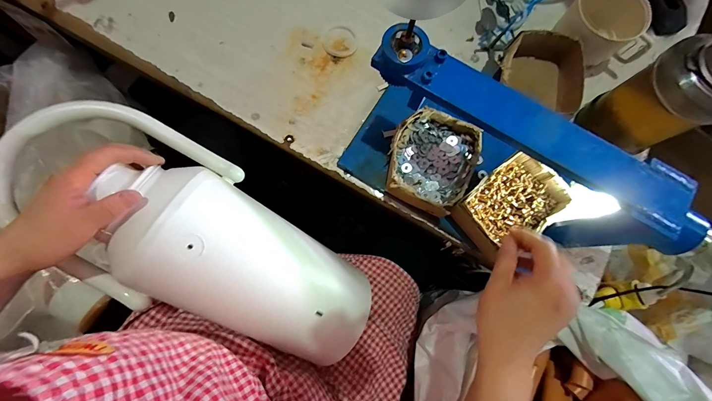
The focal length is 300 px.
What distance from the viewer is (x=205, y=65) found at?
1.673 ft

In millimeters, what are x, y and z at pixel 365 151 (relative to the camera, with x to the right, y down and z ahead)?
(14, -76, 470)

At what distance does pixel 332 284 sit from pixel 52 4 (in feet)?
2.294

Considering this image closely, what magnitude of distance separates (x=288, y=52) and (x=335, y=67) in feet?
0.276

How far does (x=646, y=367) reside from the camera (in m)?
0.345

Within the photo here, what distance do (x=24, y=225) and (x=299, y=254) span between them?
254 millimetres

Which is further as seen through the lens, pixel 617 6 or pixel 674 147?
pixel 674 147

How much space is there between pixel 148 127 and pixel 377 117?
307mm

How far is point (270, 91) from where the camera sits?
19.76 inches

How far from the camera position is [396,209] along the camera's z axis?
1.545 ft

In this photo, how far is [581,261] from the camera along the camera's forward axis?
0.462 m

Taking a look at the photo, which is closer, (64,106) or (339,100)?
(64,106)

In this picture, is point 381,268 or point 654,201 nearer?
point 654,201

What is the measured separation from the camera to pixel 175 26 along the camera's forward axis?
20.61 inches

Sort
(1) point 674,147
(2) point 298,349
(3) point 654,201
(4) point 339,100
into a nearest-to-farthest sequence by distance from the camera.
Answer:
(3) point 654,201, (2) point 298,349, (4) point 339,100, (1) point 674,147

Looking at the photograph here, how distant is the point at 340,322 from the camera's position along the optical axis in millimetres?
400

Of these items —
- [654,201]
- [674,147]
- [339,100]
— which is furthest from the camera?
[674,147]

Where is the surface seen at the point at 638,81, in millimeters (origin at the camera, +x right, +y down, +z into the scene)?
(385, -162, 415)

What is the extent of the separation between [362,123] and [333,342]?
323mm

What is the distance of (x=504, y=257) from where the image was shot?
1.063 feet

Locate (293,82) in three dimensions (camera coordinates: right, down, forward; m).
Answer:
(-0.103, -0.195, 0.505)

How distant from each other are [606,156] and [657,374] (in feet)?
0.846

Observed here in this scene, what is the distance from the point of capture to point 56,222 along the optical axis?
0.271m
